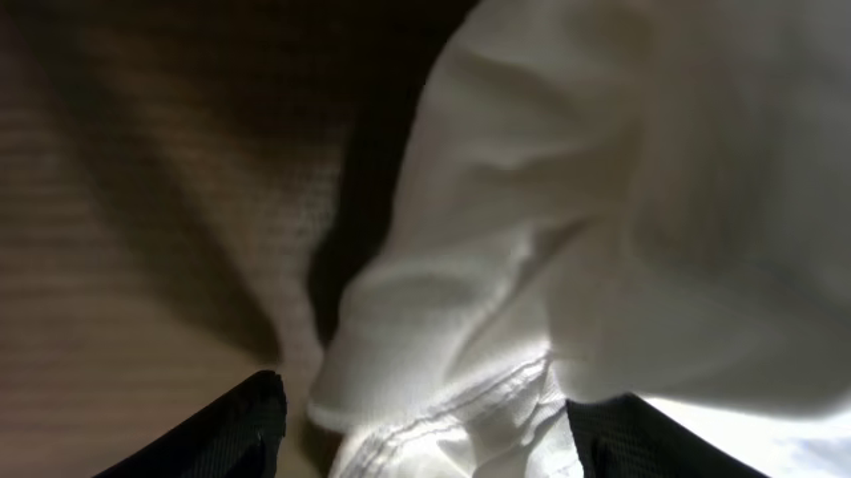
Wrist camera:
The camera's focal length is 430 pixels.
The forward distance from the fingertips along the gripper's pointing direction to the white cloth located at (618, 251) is 9 mm.
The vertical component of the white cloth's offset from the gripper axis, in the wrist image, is 31 mm up.
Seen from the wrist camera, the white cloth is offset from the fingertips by 40 mm right.
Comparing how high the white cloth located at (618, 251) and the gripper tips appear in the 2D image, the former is higher.
